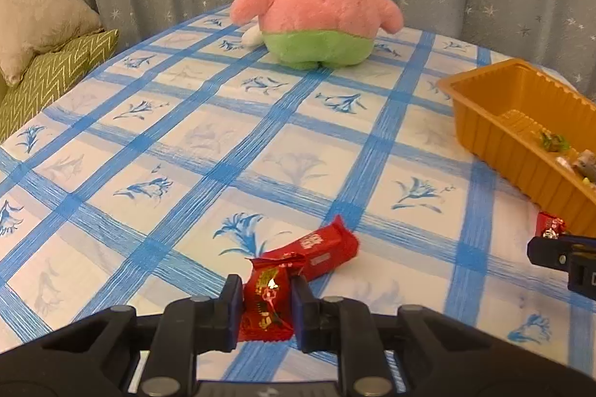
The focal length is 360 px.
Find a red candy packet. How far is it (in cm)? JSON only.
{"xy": [330, 246], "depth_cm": 24.0}
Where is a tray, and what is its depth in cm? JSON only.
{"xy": [502, 103], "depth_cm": 38.6}
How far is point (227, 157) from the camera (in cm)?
36.1
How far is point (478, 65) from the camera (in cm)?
51.8
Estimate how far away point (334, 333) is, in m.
0.093
